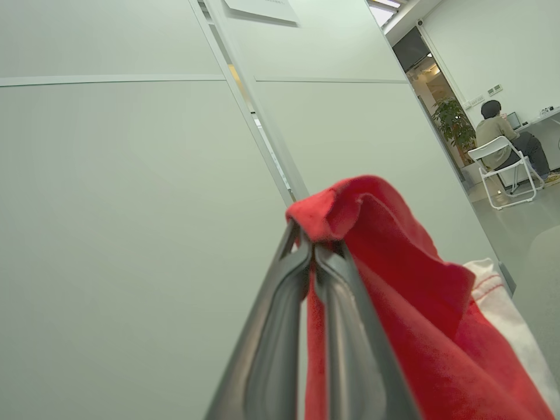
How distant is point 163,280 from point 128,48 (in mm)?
508

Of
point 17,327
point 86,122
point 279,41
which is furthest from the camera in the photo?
point 279,41

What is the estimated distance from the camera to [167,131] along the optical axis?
2.050 ft

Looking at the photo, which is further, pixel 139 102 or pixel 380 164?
pixel 380 164

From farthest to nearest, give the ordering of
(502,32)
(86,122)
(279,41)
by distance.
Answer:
1. (502,32)
2. (279,41)
3. (86,122)

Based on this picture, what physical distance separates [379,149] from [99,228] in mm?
893

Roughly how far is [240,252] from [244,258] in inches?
0.62

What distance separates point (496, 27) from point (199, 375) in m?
4.149

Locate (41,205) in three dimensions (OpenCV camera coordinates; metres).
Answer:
(-0.382, -0.008, 0.472)

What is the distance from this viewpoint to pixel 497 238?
2.149 meters

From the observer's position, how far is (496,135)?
2.809 metres

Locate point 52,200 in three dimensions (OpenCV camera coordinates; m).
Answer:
(-0.371, -0.016, 0.481)

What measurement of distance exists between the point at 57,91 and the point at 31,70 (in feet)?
0.174

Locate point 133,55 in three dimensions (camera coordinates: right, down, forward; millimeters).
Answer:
(-319, -339, 645)

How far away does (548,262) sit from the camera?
30.73 inches

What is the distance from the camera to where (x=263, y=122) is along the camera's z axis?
77.4 centimetres

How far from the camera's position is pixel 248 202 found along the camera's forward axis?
2.225ft

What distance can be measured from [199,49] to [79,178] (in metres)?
0.446

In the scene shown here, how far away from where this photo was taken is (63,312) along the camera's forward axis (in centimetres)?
44.6

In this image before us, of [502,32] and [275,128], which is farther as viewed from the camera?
[502,32]

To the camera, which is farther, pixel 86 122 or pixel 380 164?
pixel 380 164

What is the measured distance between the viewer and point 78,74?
0.569 m

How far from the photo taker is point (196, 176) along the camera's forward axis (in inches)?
24.74
